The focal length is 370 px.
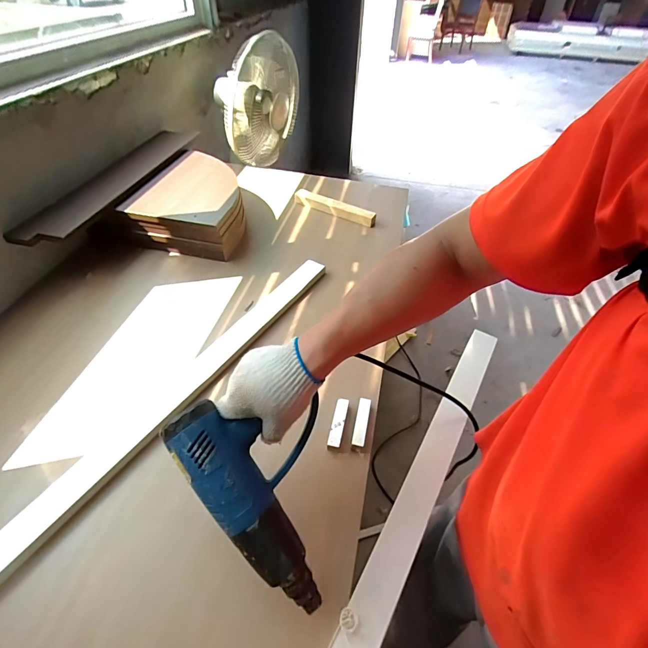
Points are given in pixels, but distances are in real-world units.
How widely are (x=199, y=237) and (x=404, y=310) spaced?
640mm

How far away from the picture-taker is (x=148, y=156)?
1.160 metres

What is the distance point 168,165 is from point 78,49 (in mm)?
393

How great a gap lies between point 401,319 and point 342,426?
25.8cm

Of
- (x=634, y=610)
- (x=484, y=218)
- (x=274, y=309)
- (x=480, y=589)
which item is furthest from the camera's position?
(x=274, y=309)

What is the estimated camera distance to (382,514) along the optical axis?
4.129ft

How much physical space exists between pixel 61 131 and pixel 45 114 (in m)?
0.047

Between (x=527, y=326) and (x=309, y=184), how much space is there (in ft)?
4.255

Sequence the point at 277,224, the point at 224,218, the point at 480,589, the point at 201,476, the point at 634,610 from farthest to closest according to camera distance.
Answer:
1. the point at 277,224
2. the point at 224,218
3. the point at 480,589
4. the point at 201,476
5. the point at 634,610

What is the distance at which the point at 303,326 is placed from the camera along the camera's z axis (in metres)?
0.788

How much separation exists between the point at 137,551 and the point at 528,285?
0.544 meters

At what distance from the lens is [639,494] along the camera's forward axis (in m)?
0.217

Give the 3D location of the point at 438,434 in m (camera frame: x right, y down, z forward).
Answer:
(0.191, 0.183, 0.616)

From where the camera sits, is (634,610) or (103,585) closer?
(634,610)

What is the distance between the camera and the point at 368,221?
3.485 feet

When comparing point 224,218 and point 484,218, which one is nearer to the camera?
point 484,218

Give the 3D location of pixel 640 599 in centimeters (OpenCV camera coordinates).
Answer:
(18.9, 16.4, 22.1)

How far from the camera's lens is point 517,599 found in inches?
14.01

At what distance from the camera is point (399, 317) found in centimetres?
42.5

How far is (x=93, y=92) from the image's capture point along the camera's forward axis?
3.053ft

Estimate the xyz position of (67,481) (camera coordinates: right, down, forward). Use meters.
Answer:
(-0.371, 0.229, 0.536)

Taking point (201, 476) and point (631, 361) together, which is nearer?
point (631, 361)

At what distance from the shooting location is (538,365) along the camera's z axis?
1783mm
